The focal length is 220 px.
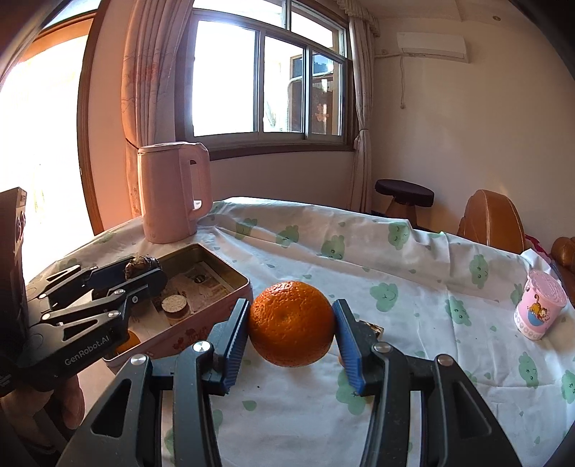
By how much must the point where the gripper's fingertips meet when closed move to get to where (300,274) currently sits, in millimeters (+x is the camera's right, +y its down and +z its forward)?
(16, 7, 215)

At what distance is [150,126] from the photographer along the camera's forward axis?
0.746 m

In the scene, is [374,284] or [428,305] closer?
[428,305]

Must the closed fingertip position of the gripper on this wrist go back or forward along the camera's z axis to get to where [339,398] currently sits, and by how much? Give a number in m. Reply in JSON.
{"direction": "forward", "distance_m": 0.038}

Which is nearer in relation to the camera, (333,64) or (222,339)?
(222,339)

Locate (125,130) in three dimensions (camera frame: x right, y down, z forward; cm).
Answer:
(-76.1, -53.9, 70.0)

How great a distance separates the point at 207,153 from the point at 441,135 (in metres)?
2.333

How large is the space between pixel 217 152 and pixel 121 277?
1210 mm

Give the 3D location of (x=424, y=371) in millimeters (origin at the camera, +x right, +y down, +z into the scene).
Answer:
(50, 46, 61)

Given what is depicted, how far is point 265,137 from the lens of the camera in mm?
1430

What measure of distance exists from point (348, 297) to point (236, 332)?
0.239 meters

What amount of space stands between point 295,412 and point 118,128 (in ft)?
3.933

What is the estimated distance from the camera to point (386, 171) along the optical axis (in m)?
2.224

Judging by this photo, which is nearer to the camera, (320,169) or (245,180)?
(245,180)

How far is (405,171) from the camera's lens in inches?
81.54

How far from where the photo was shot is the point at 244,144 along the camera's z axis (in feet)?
4.322

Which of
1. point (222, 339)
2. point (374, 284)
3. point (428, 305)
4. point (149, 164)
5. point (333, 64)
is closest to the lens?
point (222, 339)

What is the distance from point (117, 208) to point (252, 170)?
0.880 metres

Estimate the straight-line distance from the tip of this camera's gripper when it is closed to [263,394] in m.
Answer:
0.114

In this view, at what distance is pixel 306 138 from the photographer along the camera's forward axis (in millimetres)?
1722

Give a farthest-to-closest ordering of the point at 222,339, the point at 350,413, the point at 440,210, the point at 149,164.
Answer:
the point at 440,210, the point at 149,164, the point at 350,413, the point at 222,339

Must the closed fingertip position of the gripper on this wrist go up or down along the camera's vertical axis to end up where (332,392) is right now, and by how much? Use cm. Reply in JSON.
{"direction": "down", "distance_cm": 10.1}

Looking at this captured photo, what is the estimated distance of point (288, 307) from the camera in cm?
10.0

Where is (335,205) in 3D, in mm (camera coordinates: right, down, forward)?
(468, -434, 2211)

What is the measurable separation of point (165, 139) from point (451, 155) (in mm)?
2428

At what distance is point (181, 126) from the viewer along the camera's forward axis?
3.113 feet

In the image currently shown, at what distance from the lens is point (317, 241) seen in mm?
411
